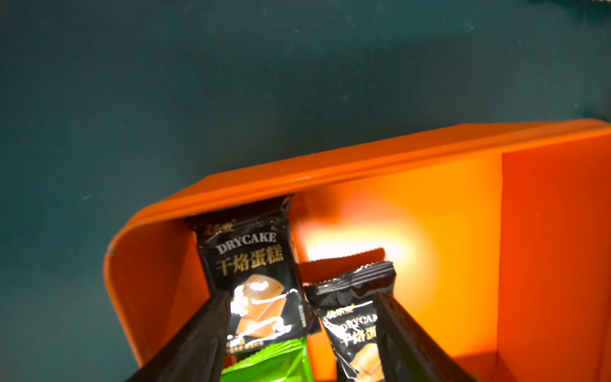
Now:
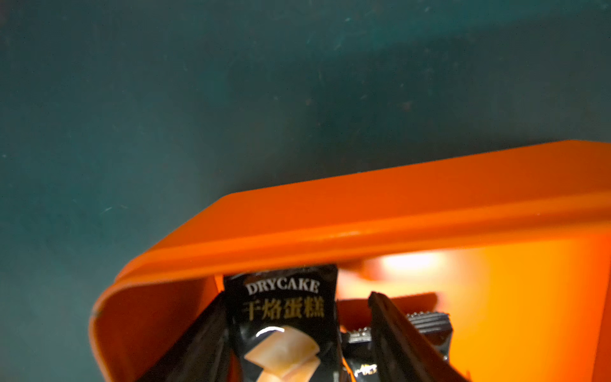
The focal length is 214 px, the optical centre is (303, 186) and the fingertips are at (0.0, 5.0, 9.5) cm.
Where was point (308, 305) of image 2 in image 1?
[269, 253]
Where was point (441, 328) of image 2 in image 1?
[387, 274]
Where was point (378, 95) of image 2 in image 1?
[323, 91]
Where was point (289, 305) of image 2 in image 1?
[254, 256]
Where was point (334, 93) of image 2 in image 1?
[288, 89]
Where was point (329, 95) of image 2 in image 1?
[285, 91]
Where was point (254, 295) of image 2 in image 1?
[225, 254]
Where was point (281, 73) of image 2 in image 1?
[244, 73]
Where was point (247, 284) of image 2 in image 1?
[217, 245]
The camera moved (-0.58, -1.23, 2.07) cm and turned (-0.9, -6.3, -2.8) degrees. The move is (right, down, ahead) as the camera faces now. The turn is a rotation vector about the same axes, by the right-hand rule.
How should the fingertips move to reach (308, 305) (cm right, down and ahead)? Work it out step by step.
Same point in image 1: (269, 253)
Lens distortion: small
With the camera's turn undone = (269, 253) rotated by (0.9, 6.3, 2.8) degrees = (290, 247)
Shift in y = 247 - 305 = -58 px
Pixels from centre = 247 - 186 = 61 px
Depth = (focal length * move down - pixels from centre * move ahead) / shift = (214 * (-1.23) - 61 * 2.07) / (-58) = (-263.22 - 126.27) / (-58) = -389.49 / (-58) = 6.7 cm
Right of the camera ~ 0.2 cm
Down from the camera ~ 3.5 cm
From the fingertips = (right, down, depth) - fingertips = (0.2, 3.5, 6.7) - (0.0, 5.0, 9.5) = (0.2, -1.5, -2.8) cm
Would closing now pinch that exact spot? no
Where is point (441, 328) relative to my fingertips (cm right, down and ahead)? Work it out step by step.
Same point in image 1: (387, 274)
Lens distortion: small
With the camera's turn undone = (387, 274) rotated by (0.9, 6.3, 2.8) degrees = (410, 279)
Shift in y = 279 - 328 = -49 px
Pixels from centre = 279 - 186 = 93 px
Depth = (focal length * move down - pixels from centre * move ahead) / shift = (214 * (-1.23) - 93 * 2.07) / (-49) = (-263.22 - 192.51) / (-49) = -455.73 / (-49) = 9.3 cm
Right of the camera ~ 6.0 cm
Down from the camera ~ 5.8 cm
From the fingertips = (right, down, depth) - fingertips = (6.0, 5.8, 9.3) - (0.0, 5.0, 9.5) = (6.0, 0.8, -0.2) cm
Would closing now pinch that exact spot? no
